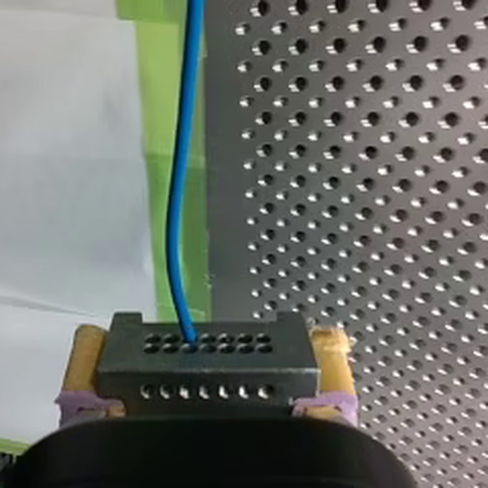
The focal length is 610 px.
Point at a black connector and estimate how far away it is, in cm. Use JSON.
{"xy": [206, 371], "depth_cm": 11.3}
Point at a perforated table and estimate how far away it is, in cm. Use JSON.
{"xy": [428, 204], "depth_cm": 36.1}
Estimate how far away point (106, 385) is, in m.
0.12
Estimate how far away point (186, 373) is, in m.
0.11
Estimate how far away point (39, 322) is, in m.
0.54
